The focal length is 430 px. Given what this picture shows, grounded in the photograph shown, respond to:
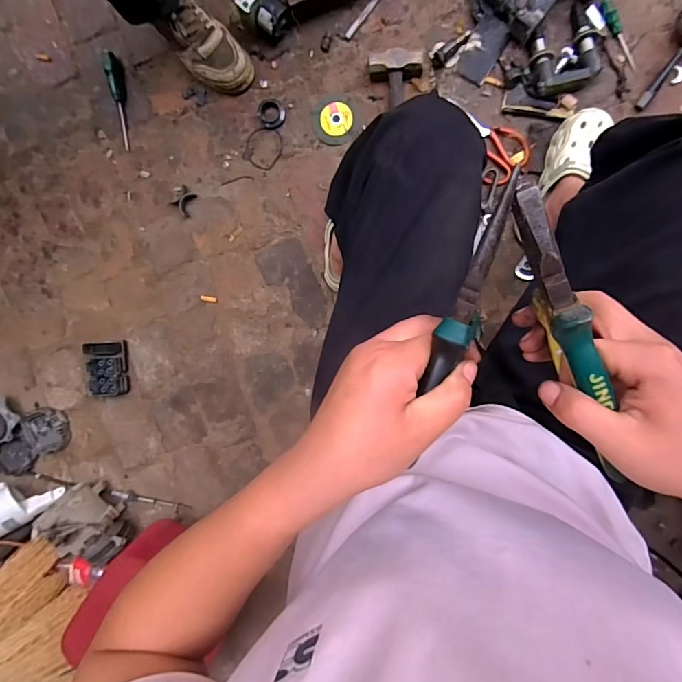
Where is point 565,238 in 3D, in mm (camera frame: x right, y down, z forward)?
(280, -127, 513)

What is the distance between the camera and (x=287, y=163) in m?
0.90

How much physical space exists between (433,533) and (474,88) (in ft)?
2.76

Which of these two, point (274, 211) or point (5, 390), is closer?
point (274, 211)

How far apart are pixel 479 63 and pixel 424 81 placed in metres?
0.11

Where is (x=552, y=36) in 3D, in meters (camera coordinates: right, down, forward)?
(0.404, -0.582, 0.783)

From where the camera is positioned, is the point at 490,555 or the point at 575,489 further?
the point at 575,489

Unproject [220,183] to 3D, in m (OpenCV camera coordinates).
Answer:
(-0.256, -0.341, 0.926)

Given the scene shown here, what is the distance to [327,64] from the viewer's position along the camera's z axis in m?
0.85

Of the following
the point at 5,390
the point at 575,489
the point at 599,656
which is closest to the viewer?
the point at 599,656

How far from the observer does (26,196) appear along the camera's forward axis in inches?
38.83

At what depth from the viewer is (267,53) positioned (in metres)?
0.87

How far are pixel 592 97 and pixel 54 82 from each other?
1086 mm

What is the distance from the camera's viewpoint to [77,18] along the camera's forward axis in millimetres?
902

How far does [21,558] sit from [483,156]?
4.125 feet

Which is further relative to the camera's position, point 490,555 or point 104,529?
point 104,529

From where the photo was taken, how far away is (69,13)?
903 mm

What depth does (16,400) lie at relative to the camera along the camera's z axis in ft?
3.40

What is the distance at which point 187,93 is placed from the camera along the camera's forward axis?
2.988ft

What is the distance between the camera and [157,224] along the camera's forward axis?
37.74 inches

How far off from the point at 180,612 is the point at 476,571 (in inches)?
7.52

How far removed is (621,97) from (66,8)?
1.12m

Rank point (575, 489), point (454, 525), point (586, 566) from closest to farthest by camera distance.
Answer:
1. point (586, 566)
2. point (454, 525)
3. point (575, 489)
